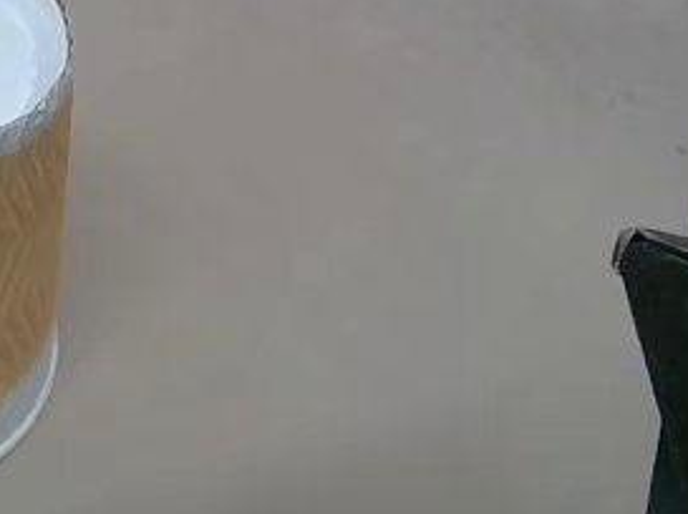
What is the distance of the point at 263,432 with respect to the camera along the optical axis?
0.714 ft

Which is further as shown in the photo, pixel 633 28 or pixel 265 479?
pixel 633 28

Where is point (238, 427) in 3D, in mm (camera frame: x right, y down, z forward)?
(-23, 36, 216)

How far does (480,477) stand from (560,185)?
4.37 inches

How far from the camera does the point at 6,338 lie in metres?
0.167

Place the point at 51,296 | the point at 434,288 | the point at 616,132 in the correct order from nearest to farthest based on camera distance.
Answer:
the point at 51,296 → the point at 434,288 → the point at 616,132

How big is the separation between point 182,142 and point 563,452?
12.1 cm

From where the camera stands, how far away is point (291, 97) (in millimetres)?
291

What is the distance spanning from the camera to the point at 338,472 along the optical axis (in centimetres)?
21.9

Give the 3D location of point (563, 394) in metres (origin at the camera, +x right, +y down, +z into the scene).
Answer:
(0.053, 0.033, 0.256)

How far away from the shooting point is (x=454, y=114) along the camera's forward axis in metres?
0.313

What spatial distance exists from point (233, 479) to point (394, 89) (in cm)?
14.7

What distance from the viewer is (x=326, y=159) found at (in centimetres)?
28.0

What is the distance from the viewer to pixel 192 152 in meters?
0.263

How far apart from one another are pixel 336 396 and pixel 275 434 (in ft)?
0.062

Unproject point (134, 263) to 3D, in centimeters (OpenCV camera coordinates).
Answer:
(-4.9, 0.2, 23.3)

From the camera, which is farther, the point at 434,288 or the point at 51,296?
the point at 434,288

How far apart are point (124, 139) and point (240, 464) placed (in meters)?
0.094

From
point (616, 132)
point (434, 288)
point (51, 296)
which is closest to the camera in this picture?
point (51, 296)

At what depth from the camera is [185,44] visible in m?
0.289

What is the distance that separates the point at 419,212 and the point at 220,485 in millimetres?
105

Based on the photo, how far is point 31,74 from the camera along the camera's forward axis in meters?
0.142

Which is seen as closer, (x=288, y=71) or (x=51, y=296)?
(x=51, y=296)
